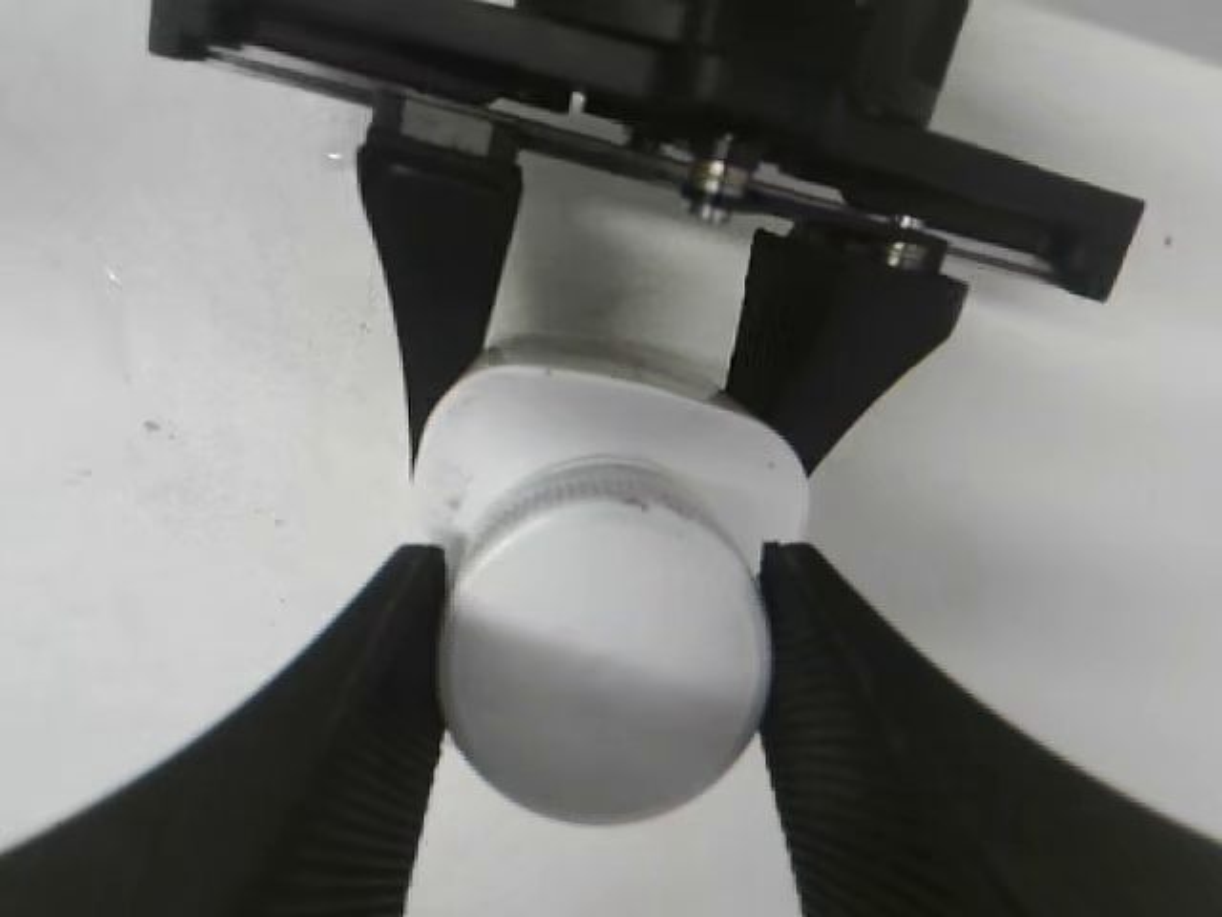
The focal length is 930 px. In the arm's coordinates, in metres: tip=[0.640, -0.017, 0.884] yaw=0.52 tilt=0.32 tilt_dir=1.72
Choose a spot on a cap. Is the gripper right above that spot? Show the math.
Cap: at (604, 660)
Spot straight below the gripper: (606, 619)
Offset right in the image ≈ -0.004 m
Offset up in the image ≈ 0.003 m
Image right, in the arm's axes = (cos(yaw), sin(yaw)) = (cos(0.52), sin(0.52)) = (0.868, 0.497)
Image up, in the arm's axes = (-sin(yaw), cos(yaw)) = (-0.497, 0.868)
Move = offset right × image right + offset up × image up = -0.004 × (0.868, 0.497) + 0.003 × (-0.497, 0.868) = (-0.005, 0.001) m
New position = tip + move = (0.640, -0.017) + (-0.005, 0.001) = (0.635, -0.016) m
Length of the move = √((-0.005)² + 0.001²) = 0.005 m
Lined up (within 0.02 m)? 0.005 < 0.02, so yes
